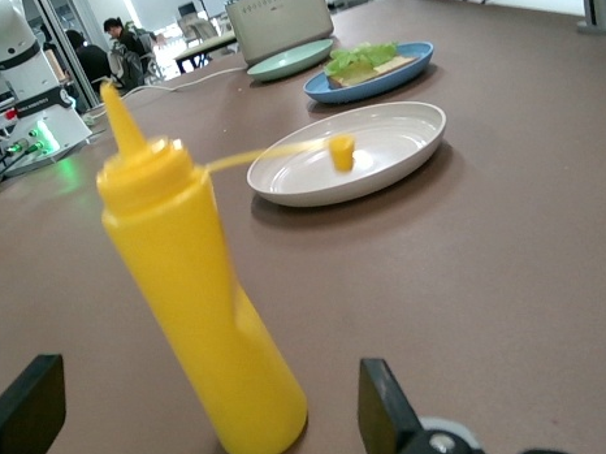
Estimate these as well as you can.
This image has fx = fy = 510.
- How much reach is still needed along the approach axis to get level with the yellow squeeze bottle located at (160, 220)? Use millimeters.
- Around 26 mm forward.
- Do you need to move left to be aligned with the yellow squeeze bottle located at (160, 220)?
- Yep
